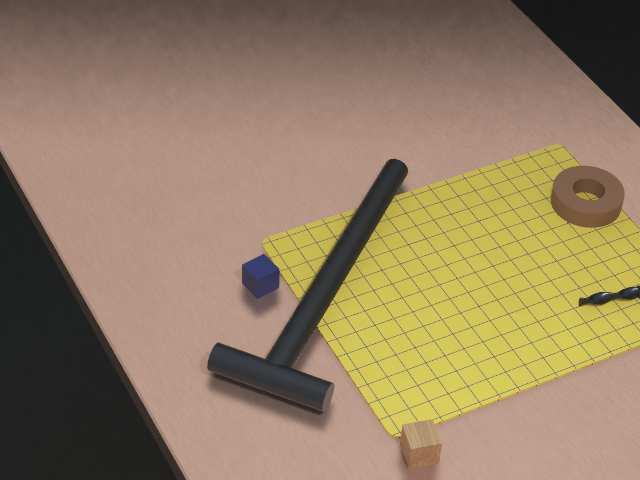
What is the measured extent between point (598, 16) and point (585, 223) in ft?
5.262

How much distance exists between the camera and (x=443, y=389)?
1363mm

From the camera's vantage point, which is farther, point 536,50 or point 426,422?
point 536,50

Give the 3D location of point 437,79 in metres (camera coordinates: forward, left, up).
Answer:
(1.682, -0.128, 0.174)

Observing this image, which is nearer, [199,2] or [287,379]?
[287,379]

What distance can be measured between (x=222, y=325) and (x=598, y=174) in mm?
417

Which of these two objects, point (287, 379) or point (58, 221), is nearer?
point (287, 379)

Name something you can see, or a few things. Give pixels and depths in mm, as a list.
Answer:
- cube [420,443]: 1288 mm

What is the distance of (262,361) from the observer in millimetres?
1347

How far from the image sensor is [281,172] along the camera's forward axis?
1.564 m

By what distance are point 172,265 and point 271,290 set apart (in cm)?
9.9

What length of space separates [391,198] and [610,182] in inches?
8.67

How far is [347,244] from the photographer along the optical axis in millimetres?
1456

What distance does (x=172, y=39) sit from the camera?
67.53 inches

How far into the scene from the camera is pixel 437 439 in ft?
4.237

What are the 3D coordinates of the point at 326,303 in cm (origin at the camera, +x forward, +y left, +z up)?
(141.0, -0.6, -5.8)

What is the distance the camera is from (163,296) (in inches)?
56.47

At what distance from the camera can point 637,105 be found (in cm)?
284.1
